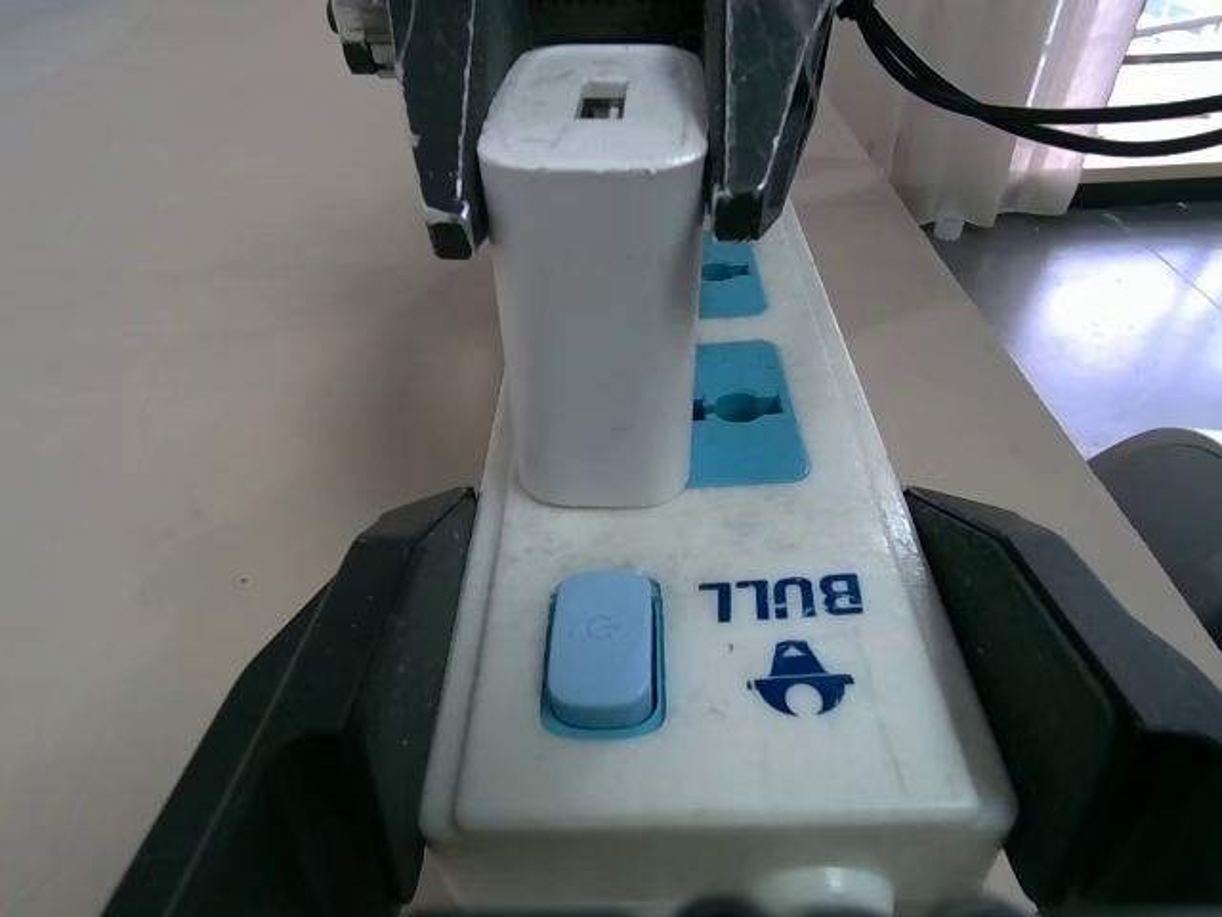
**Question:** How wide is the blue switch, for grasping purposes, in inches? Leave out the unit.
**Answer:** 0.5

**Question:** Please report the distance between the lens and the blue switch. In inches, please. Leave out the unit.
**Answer:** 3.0

**Question:** the white charger, width
In inches, please. Leave out the unit.
**Answer:** 0.8

**Question:** What distance is the power strip from the camera at, in inches? Leave out the unit.
**Answer:** 3.0

